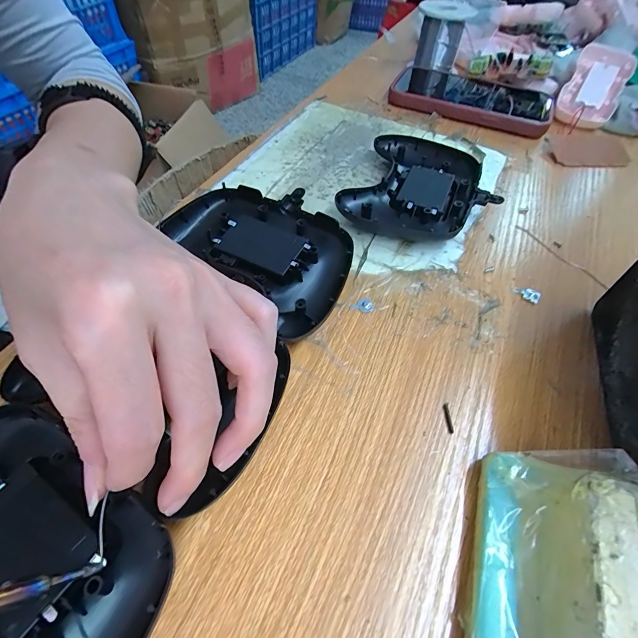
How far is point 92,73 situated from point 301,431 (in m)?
0.289

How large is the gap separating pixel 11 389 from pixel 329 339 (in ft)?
0.503

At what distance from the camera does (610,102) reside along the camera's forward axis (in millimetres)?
370

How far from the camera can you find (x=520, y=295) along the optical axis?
0.753 ft

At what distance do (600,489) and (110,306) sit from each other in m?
0.170

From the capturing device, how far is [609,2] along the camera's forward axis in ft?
1.529

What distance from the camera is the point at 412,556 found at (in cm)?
14.3

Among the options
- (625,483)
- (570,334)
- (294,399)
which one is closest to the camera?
(625,483)

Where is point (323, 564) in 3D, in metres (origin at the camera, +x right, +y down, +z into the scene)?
(0.002, 0.099, 0.140)

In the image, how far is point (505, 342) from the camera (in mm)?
207

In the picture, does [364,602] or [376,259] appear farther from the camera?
[376,259]

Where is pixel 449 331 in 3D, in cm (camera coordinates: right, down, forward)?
(7.8, 0.8, 20.9)

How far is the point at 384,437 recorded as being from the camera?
0.172 m

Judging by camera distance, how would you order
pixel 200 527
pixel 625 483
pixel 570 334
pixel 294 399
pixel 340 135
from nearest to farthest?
pixel 625 483 → pixel 200 527 → pixel 294 399 → pixel 570 334 → pixel 340 135

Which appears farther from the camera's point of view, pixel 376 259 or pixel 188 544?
pixel 376 259

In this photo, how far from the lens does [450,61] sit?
42.4cm

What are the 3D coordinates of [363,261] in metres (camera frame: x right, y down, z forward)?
(0.031, -0.039, 0.239)

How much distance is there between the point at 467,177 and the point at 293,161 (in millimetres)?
146

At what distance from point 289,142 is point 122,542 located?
31.8 cm

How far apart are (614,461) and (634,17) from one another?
24.95 inches

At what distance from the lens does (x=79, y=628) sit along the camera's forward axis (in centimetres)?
12.2

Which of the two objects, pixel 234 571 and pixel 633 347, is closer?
pixel 234 571

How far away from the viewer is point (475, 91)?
1.381 feet
